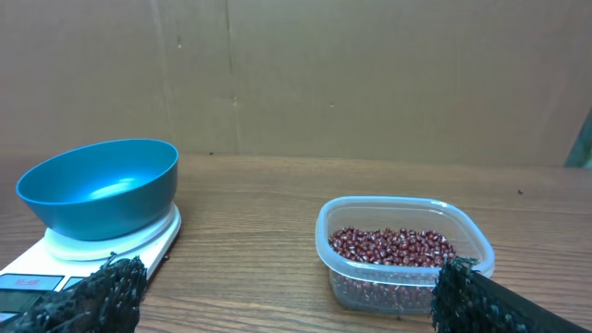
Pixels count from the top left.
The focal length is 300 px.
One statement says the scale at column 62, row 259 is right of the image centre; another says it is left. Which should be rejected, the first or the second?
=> The first.
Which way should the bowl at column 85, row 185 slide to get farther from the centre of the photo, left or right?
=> Left.
